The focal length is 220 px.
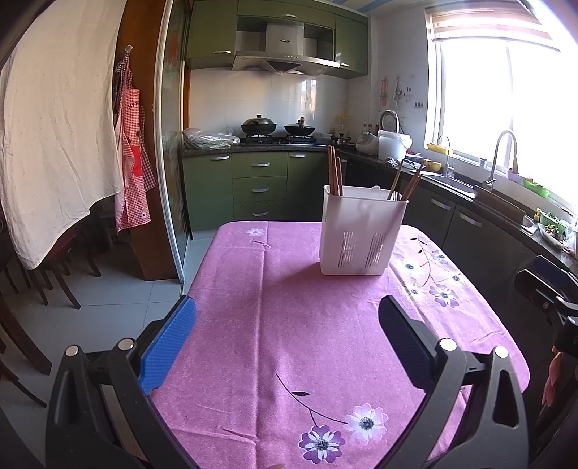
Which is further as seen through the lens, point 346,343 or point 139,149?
point 139,149

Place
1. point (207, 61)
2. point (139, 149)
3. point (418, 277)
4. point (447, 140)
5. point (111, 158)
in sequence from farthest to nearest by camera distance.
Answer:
point (207, 61) → point (447, 140) → point (139, 149) → point (111, 158) → point (418, 277)

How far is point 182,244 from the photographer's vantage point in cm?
157.9

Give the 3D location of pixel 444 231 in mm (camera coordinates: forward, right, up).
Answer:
(881, 763, 25)

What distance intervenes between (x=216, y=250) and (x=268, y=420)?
0.37 m

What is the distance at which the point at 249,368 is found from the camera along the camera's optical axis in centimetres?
24.0

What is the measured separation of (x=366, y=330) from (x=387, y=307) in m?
0.23

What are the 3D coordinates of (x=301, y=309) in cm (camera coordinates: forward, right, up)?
(33.5, 2.3, -11.4)

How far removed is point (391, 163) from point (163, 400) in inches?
56.88

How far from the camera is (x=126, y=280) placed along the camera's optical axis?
52.50 inches

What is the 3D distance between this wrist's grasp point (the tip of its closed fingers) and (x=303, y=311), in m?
0.22

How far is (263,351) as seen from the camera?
26.5 centimetres

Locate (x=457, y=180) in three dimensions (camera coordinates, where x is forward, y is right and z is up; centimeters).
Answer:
(113.1, 114.9, 37.4)

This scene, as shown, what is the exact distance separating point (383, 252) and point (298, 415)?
12.14 inches

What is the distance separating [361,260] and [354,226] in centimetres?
7.5

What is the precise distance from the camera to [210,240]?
1932 mm

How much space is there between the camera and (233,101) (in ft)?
6.16

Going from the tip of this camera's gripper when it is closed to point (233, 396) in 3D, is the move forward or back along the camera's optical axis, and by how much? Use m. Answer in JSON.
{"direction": "forward", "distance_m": 0.073}

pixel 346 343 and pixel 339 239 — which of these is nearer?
pixel 346 343

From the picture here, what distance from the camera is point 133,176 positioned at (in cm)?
93.1

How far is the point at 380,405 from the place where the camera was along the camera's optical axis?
0.616 ft

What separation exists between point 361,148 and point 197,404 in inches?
71.39

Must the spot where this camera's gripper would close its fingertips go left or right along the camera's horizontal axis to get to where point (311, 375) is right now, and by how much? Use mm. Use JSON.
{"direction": "right", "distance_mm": 31}

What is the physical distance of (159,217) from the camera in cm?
114.6

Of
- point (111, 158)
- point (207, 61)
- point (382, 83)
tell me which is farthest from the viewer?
point (382, 83)

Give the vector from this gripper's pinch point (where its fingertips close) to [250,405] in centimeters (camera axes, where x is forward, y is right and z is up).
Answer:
(6.4, -4.0, -15.5)
